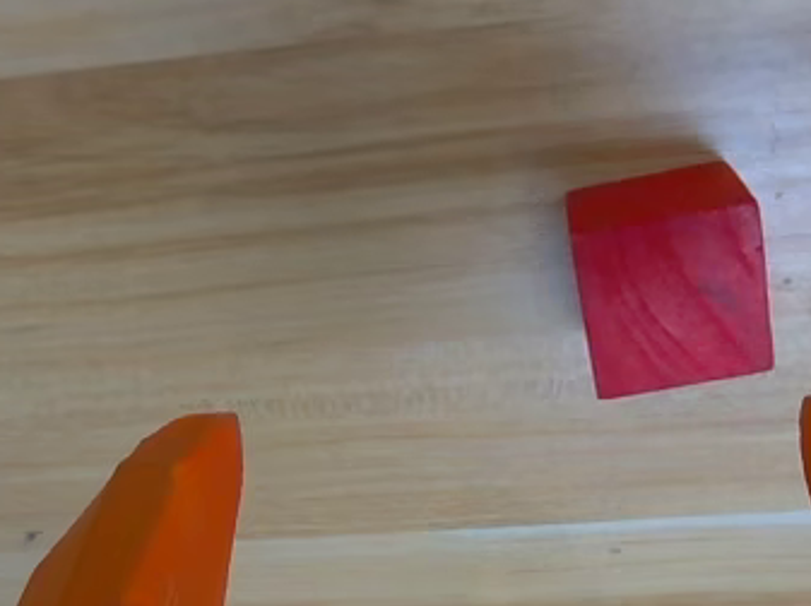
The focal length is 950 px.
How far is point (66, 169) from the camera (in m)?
0.24
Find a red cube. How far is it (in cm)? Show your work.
Pixel: (667, 246)
Edge pixels: (581, 295), (764, 262)
Apparent size = √((764 - 581)² + (295 - 262)²) = 186 px
Actual size ≈ 3.9 cm
Distance from the camera = focal length · actual size / apparent size = 950 · 3.9 / 186 = 19.9 cm
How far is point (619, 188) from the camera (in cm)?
22.8
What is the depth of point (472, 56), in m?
0.23
